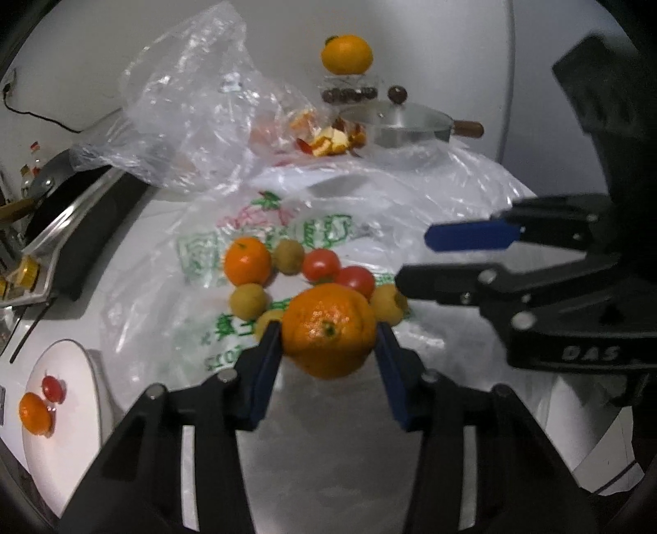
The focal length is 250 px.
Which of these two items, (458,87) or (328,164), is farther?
(458,87)

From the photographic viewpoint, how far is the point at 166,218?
0.977ft

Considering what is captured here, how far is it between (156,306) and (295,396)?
0.13 m

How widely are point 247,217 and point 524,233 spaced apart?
216mm

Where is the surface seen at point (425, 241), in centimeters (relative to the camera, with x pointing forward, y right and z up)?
(14.8, 6.1, 1.5)

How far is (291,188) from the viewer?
0.661ft

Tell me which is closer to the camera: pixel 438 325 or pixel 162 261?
pixel 438 325

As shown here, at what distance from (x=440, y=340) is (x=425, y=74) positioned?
64.8 cm

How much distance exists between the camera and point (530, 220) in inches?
4.07

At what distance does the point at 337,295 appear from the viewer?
0.11 metres

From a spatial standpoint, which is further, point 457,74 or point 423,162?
point 457,74

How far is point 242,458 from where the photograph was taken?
0.11 m

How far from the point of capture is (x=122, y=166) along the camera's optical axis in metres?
0.27

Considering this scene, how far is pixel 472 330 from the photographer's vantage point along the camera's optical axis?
0.485ft

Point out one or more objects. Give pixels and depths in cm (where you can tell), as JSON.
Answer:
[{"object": "large orange", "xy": [329, 332], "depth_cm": 9.9}, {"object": "printed plastic bag", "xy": [288, 231], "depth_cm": 21.7}, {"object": "cherry tomato", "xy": [52, 388]}, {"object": "white plate", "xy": [74, 410]}]

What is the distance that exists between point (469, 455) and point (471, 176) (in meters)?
0.19

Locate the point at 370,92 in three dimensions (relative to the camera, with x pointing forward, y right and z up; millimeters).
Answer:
(401, 86, 336)

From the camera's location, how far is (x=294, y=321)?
106 millimetres
